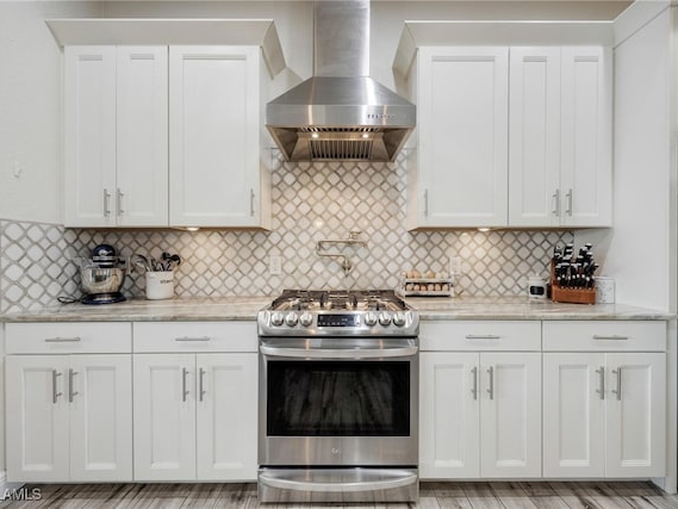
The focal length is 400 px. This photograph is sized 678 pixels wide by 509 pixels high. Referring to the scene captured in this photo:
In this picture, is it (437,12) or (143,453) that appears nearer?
(143,453)

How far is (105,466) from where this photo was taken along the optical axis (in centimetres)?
203

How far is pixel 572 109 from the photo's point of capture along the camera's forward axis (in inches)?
94.2

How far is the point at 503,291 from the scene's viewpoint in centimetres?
279

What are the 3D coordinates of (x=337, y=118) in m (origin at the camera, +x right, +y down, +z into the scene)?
(-0.01, -0.71, 2.09)

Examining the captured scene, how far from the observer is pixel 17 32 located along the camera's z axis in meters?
2.10

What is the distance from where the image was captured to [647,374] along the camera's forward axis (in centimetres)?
204

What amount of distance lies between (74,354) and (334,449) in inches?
54.7

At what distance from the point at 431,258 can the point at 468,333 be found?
0.83m

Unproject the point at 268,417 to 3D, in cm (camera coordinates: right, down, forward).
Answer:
(-35, 82, 202)

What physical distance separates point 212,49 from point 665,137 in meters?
2.51

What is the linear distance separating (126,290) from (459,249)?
2.32 m

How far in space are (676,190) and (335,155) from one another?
188 centimetres

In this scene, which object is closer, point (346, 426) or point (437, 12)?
point (346, 426)

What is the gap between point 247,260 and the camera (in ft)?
9.15

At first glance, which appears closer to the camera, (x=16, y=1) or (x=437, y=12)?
(x=16, y=1)

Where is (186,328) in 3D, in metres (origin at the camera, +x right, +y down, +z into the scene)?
(-0.78, 0.38, 2.05)

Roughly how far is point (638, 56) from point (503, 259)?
4.49 ft

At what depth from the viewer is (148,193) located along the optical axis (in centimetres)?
238

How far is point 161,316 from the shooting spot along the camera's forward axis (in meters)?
2.04

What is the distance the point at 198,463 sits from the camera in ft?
6.70
